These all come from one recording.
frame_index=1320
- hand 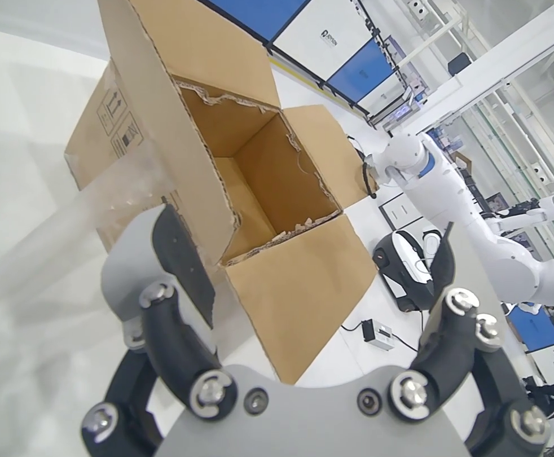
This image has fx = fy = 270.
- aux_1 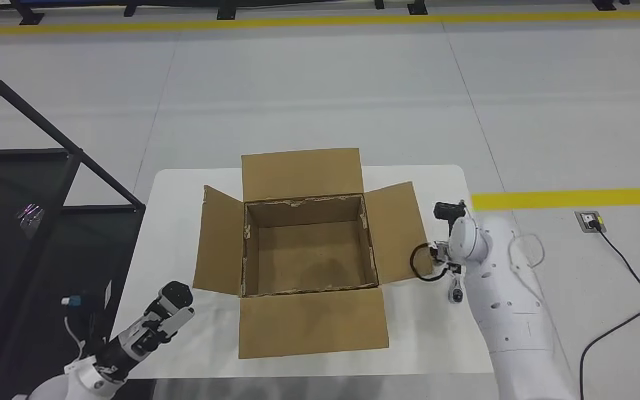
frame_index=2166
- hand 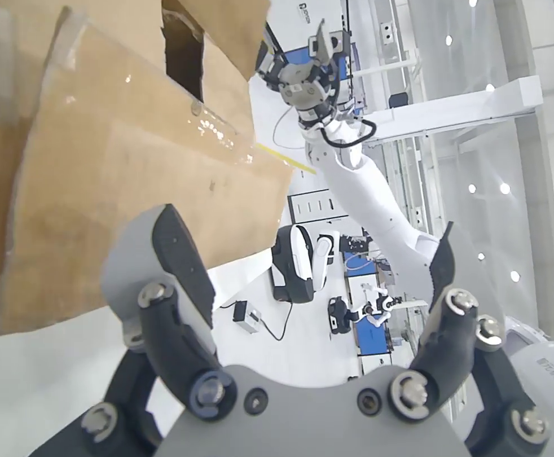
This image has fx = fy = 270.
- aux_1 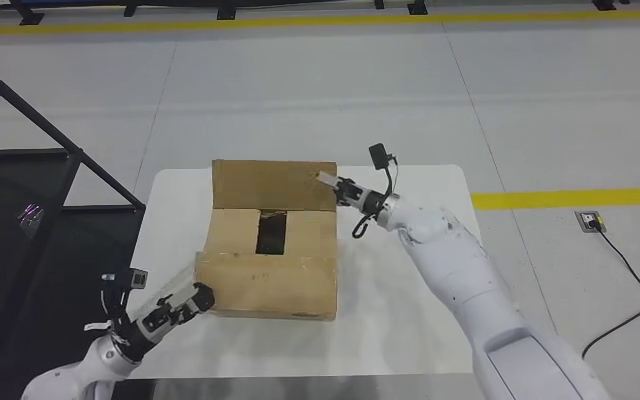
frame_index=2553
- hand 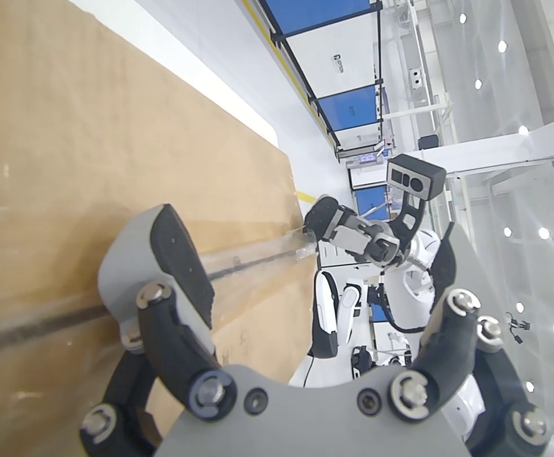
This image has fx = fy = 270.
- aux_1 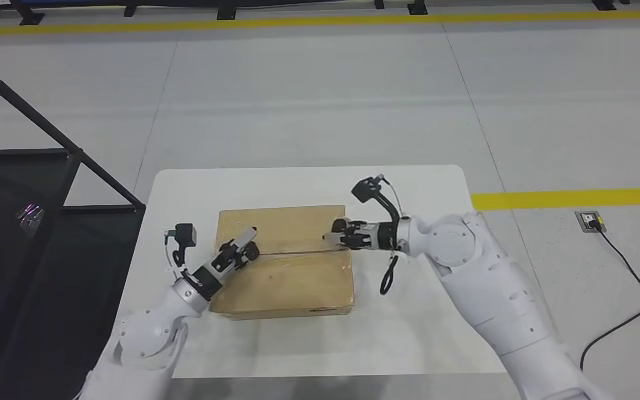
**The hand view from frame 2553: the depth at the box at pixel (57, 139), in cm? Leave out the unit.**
10.0

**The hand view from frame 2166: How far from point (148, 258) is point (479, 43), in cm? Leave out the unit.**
754.0

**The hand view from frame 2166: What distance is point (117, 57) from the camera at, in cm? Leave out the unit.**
13.5

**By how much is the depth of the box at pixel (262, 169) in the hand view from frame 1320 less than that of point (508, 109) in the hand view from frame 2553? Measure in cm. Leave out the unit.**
445.7

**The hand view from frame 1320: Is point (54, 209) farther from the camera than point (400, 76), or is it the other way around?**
point (400, 76)

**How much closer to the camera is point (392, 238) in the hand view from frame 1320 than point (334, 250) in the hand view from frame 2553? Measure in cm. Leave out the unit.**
98.4

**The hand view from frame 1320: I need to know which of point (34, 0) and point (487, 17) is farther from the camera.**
point (487, 17)

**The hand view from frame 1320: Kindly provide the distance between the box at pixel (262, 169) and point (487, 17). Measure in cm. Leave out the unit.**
717.0

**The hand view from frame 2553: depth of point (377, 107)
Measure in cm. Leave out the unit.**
419.1

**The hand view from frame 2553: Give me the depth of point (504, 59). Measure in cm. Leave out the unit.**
467.7

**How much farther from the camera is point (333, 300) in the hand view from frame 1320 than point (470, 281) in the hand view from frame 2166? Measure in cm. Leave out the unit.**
25.2

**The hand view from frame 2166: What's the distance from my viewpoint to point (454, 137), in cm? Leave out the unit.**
595.0

